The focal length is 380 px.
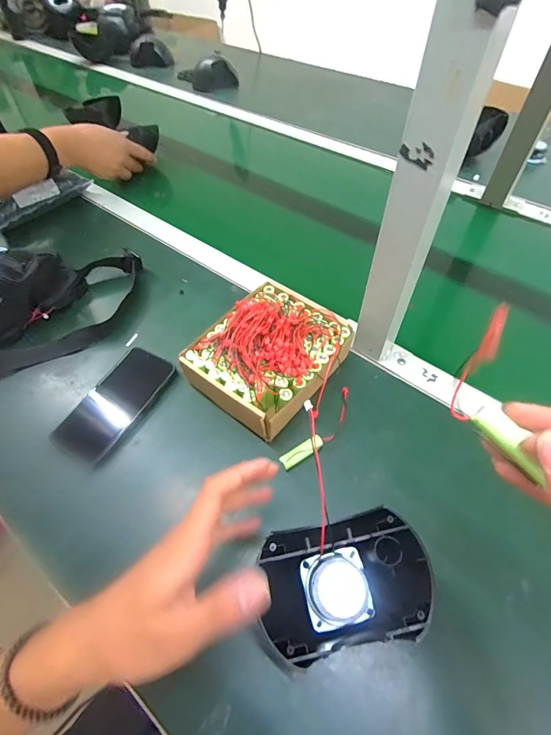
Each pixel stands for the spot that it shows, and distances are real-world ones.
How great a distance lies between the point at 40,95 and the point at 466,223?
5.432 ft

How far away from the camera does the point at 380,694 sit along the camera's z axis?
1.002 ft

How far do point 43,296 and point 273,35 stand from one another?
119.2 cm

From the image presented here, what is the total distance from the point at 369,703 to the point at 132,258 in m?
0.58

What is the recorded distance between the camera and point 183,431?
17.28 inches

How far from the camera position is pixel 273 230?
138.4cm

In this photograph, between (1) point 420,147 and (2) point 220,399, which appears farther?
(2) point 220,399

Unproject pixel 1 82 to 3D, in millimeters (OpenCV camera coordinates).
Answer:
(-1125, -1171, 1517)

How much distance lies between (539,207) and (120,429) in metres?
0.77

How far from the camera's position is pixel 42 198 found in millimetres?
645

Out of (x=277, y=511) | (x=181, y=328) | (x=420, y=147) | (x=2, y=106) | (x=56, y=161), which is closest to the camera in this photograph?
(x=420, y=147)

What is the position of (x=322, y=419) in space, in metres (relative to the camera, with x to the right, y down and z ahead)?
(0.053, 0.059, 0.437)

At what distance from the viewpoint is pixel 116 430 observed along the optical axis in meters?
0.43

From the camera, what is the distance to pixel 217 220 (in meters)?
1.20

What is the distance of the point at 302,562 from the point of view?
0.33 meters

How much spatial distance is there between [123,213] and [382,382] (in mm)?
558

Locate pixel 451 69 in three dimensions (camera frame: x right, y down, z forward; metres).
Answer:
(0.114, -0.194, 0.243)

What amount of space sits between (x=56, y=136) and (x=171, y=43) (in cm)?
122.6

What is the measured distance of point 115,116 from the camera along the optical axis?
864 millimetres

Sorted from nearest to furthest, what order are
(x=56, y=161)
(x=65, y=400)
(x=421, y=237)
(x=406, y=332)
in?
(x=421, y=237) → (x=65, y=400) → (x=56, y=161) → (x=406, y=332)

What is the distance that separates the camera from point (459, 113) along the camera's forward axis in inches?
10.15

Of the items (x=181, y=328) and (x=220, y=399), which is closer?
(x=220, y=399)

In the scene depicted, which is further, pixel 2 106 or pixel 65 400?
pixel 2 106
